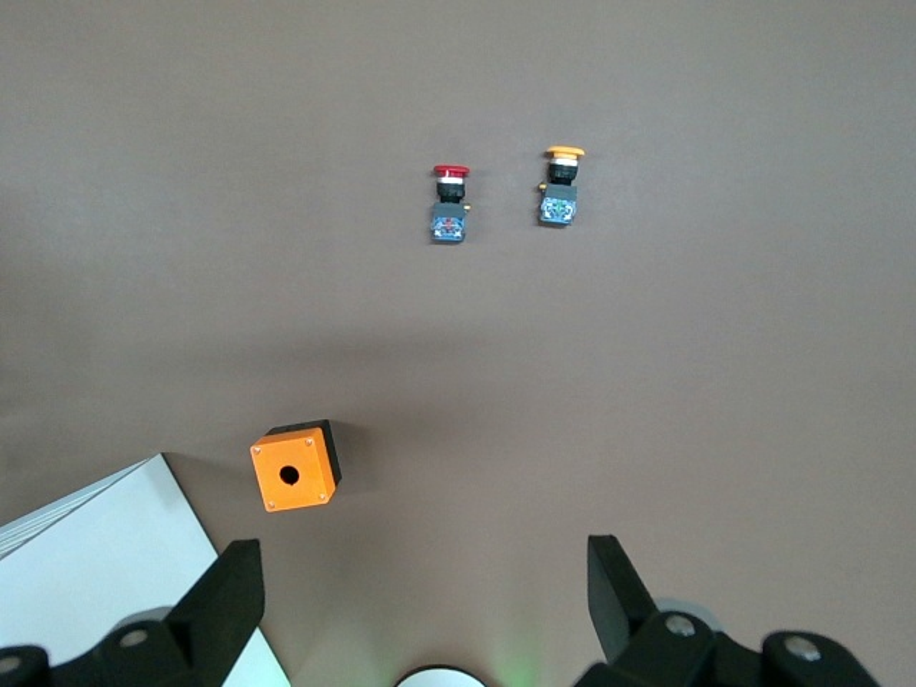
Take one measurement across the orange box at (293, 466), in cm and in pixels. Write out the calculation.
Real span: about 8.8 cm
Opposite edges: (256, 474), (336, 458)
Span in pixels = sqrt((336 - 256)^2 + (474 - 458)^2) = 82 px
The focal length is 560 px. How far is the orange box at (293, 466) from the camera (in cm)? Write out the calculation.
Distance from the camera = focal length * real span / span in pixels = 560 * 8.8 / 82 = 60.1 cm
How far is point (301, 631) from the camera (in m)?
0.71
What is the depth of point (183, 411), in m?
0.66
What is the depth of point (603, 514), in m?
0.67
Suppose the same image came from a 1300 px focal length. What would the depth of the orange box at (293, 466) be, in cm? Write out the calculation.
Distance from the camera = focal length * real span / span in pixels = 1300 * 8.8 / 82 = 139.5 cm
